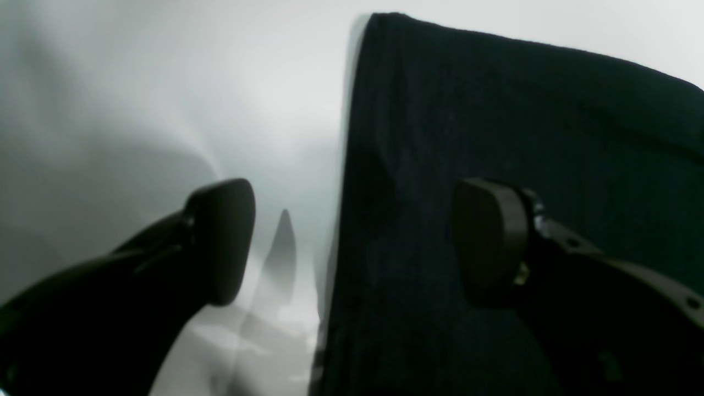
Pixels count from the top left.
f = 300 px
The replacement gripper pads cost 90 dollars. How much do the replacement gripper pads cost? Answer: 90 dollars
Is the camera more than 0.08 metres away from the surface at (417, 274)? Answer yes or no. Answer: Yes
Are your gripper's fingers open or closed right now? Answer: They are open
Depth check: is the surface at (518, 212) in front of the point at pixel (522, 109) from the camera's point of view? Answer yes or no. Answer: Yes
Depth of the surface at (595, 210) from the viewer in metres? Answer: 0.159
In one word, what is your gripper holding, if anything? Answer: Nothing
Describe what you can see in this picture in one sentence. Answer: A piece of dark fabric lies on a white surface, with two black gripper fingers reaching in from the bottom corners.
